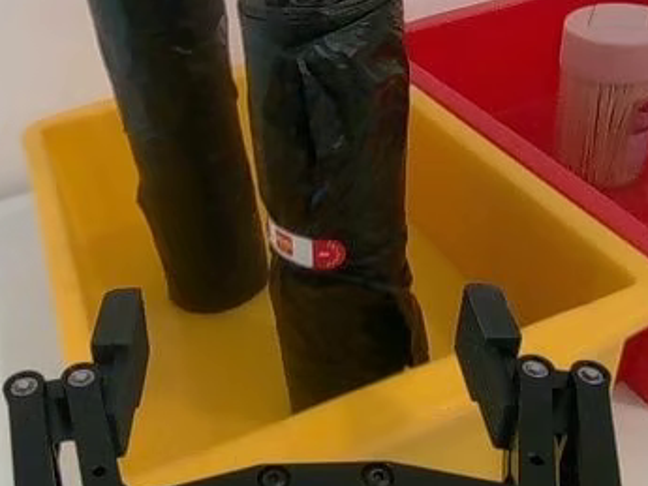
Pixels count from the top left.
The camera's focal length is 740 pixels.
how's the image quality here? it's a bit soft and grainy, but the main objects are still easy to make out.
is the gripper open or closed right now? it's open
Please identify which of the spot at 594,226 and the spot at 355,205 is nearest the camera. the spot at 355,205
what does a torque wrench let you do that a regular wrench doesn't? it lets you tighten a bolt to a specific torque so you don't over- or under-tighten it.
Give me the range from the camera to the garbage bag @ 327,147. (Unit: inches) Round it. Don't use digits. seven inches
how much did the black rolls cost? can't tell from the photo
The yellow bin @ 553,243 is how far from the camera (inches)? Round it. Don't use digits. ten inches
